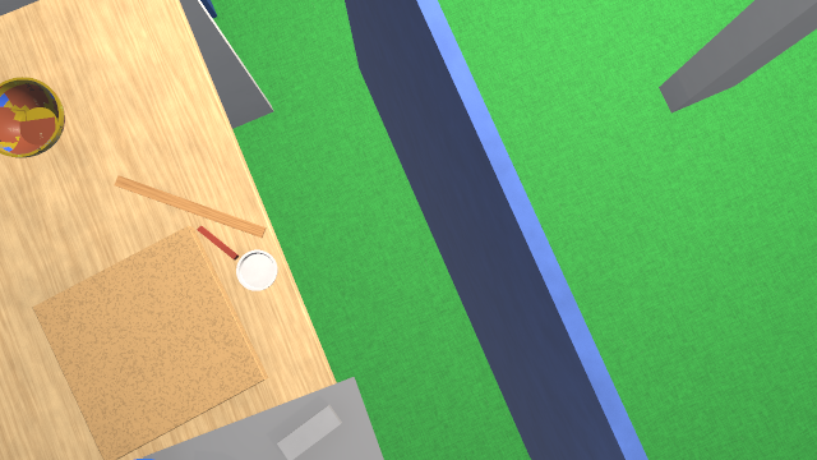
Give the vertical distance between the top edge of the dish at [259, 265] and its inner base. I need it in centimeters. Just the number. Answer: 0.8
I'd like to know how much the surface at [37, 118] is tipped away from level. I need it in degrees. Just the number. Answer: 0
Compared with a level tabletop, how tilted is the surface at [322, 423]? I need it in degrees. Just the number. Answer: 0
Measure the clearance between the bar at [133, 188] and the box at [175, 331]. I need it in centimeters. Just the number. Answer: 1.9
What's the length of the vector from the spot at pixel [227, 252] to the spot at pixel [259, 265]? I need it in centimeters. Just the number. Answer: 4.8
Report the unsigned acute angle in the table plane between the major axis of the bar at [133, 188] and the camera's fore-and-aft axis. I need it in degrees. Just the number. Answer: 69
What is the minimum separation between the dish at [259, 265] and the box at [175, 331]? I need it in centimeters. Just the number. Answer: 2.5
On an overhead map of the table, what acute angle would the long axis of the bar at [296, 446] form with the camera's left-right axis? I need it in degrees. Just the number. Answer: 36
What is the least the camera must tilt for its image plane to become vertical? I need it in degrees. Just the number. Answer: 83
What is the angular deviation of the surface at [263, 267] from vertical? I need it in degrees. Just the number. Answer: 90
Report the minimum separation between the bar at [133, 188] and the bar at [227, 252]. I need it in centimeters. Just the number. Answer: 1.3
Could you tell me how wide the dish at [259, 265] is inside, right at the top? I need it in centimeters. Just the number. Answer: 5.1
